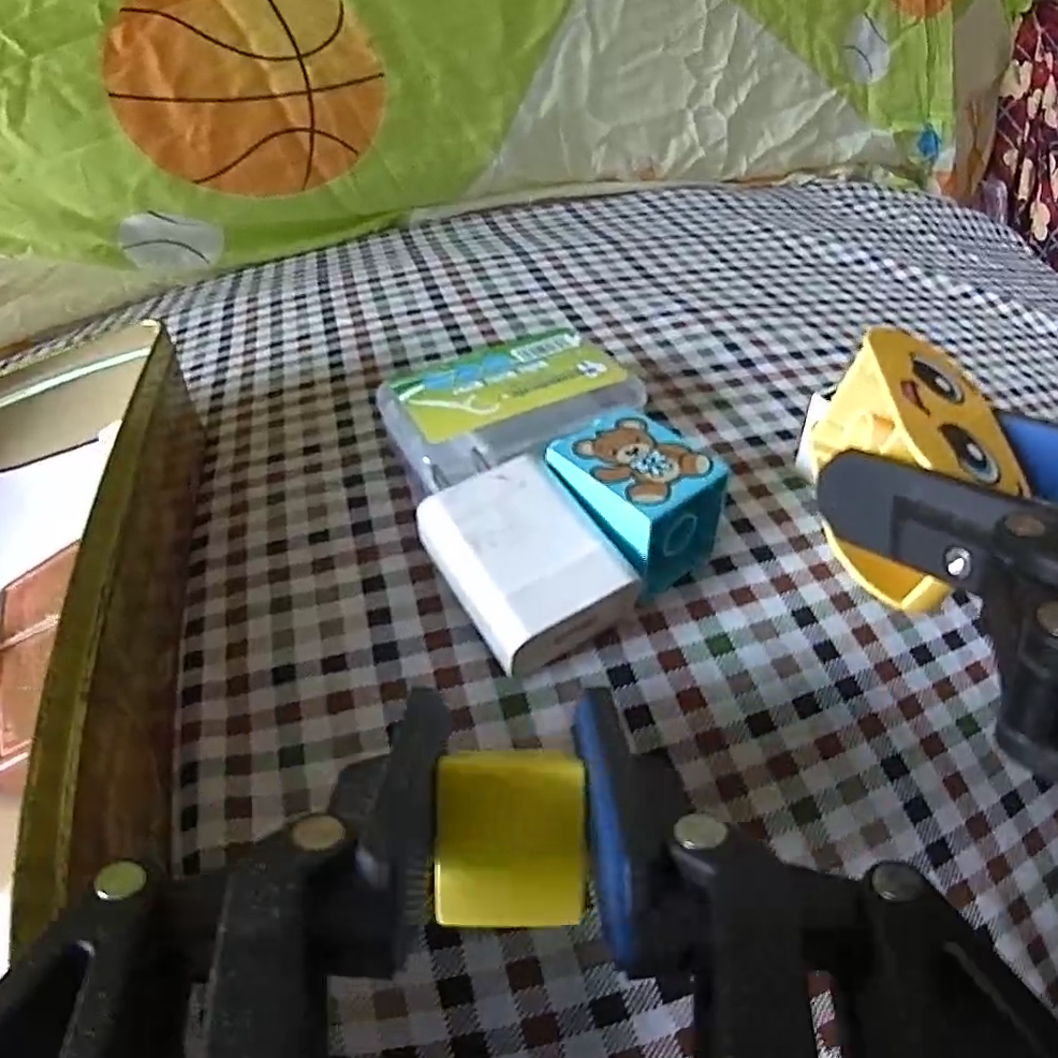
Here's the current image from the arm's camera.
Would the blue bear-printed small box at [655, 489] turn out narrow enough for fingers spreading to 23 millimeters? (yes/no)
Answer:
No
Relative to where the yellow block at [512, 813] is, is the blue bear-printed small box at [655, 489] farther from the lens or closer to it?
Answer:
Farther
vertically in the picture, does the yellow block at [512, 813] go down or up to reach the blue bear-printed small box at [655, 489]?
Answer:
Up
